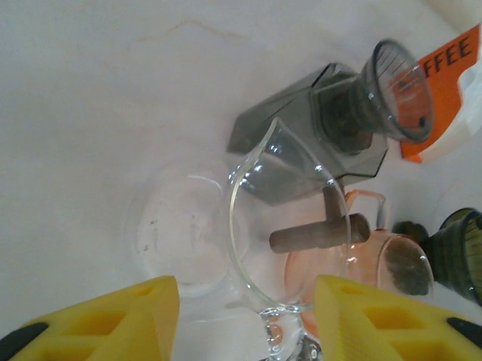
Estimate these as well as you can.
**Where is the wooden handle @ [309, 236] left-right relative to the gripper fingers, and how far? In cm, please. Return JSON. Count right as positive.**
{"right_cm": 4.7}

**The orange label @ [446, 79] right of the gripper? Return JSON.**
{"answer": true}

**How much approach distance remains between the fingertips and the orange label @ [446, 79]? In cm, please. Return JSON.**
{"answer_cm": 31.9}

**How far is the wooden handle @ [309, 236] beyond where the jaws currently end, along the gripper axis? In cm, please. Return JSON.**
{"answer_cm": 10.6}

